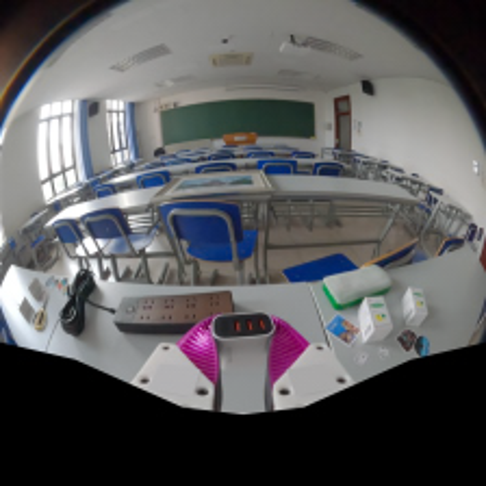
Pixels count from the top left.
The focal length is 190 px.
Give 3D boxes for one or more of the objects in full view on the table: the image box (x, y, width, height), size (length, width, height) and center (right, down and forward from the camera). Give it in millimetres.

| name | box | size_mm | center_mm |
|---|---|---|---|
| small white box | [358, 297, 35, 46] | [69, 57, 46] | [231, 141, 253] |
| brown power strip | [115, 291, 119, 43] | [221, 69, 34] | [-127, 131, 307] |

